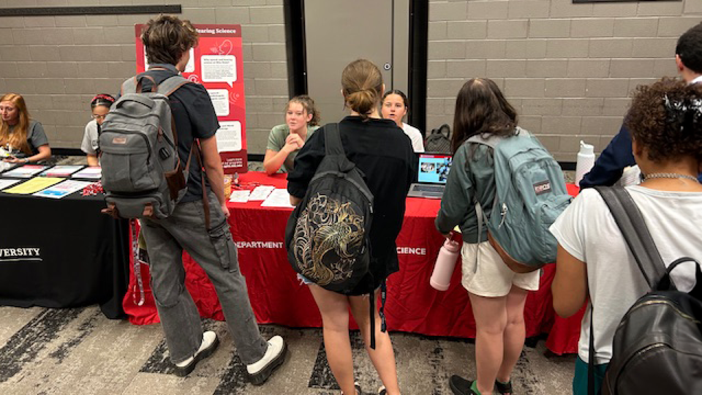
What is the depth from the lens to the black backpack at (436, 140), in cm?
313.7
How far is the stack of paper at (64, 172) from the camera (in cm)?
295.9
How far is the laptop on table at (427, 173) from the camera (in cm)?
247.7
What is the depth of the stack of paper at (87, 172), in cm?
291.6
